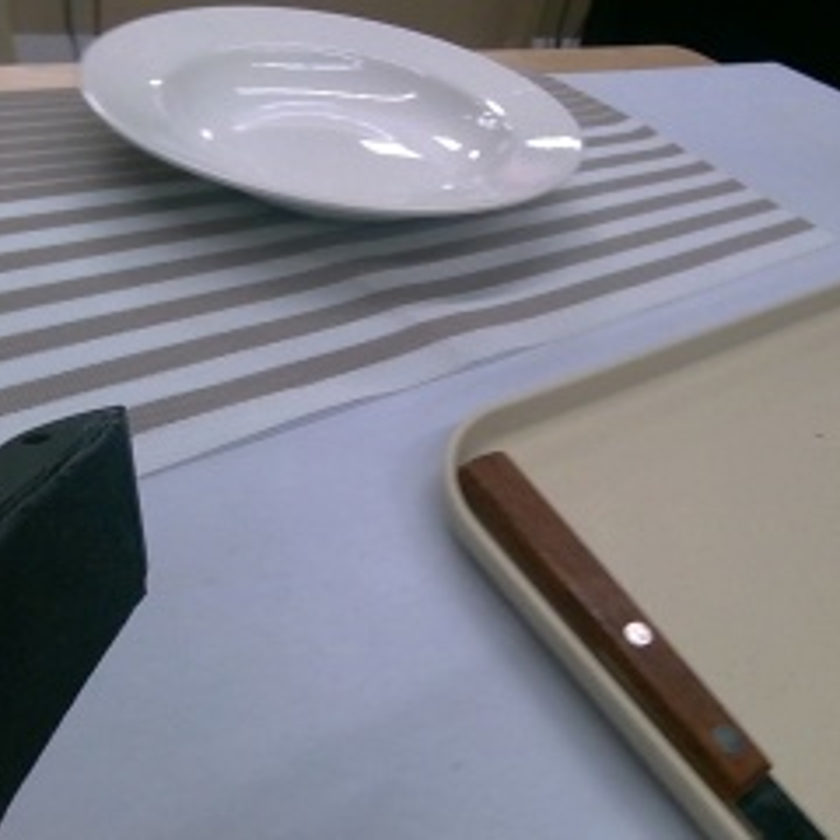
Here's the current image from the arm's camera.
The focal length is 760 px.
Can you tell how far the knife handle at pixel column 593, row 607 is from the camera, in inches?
Around 6.9 inches
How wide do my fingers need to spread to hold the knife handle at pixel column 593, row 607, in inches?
Around 0.6 inches
